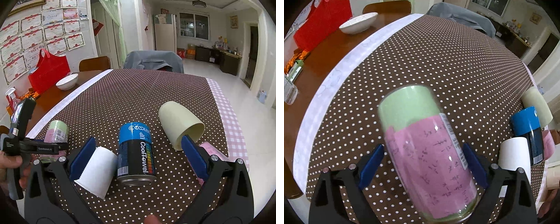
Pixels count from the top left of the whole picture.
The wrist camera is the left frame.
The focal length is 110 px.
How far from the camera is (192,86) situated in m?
0.438

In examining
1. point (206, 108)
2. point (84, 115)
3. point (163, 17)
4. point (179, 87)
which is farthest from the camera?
point (163, 17)

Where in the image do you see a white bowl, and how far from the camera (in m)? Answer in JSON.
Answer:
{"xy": [67, 82], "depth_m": 0.510}

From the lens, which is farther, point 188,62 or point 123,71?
point 188,62

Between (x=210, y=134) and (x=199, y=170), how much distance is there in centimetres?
21.3

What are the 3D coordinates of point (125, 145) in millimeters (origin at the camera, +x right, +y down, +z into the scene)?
(-23, 66, 170)

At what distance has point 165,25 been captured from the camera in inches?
105.36

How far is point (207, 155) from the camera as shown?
0.234ft

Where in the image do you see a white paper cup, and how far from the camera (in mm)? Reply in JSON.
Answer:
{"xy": [97, 172], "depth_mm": 134}

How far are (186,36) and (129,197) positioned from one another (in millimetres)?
5095

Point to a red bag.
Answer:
[48, 72]

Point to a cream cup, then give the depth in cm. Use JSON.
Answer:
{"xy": [179, 122], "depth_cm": 18.9}

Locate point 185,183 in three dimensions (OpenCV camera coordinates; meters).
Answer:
(0.087, 0.146, 0.147)

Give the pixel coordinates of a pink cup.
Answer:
(212, 153)

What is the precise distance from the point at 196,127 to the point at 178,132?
0.192 feet

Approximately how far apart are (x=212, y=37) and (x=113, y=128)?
5.251 metres

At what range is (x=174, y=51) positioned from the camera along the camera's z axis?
10.403 ft

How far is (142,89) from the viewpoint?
43.6cm

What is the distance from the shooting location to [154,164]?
153 mm

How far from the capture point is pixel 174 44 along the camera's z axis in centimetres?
300.8

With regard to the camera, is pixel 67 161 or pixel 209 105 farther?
pixel 209 105

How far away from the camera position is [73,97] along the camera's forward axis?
452mm
